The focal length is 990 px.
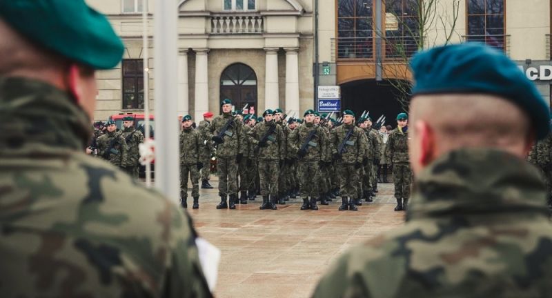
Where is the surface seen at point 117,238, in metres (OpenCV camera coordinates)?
(-0.32, 0.18, 1.97)

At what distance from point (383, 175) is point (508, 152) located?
89.0 ft

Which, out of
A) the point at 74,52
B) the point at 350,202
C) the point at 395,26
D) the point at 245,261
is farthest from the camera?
the point at 395,26

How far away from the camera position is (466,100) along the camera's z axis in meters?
2.16

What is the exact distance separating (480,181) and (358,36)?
3266 centimetres

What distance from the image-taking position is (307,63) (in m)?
34.2

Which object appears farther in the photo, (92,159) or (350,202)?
(350,202)

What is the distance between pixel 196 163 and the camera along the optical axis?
18.6 meters

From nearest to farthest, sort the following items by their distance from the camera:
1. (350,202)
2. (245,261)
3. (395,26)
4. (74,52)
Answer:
(74,52) < (245,261) < (350,202) < (395,26)

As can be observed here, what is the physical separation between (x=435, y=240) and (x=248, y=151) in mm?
17363

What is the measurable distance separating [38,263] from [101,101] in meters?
33.9

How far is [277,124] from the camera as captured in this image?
775 inches

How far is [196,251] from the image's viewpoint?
2123mm

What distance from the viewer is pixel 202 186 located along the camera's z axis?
2448cm

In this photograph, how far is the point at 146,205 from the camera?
2.02 metres

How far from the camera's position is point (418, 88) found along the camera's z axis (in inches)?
90.4

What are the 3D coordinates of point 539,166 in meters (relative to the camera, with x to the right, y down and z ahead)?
(4.83, 0.32, 18.09)

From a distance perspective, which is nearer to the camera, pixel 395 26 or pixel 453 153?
pixel 453 153

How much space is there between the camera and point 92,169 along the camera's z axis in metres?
2.04

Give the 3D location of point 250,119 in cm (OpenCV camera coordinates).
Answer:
(-58, -68, 2295)

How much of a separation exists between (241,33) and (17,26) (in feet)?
107

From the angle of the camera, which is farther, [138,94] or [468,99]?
[138,94]

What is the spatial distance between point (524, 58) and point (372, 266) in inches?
1275
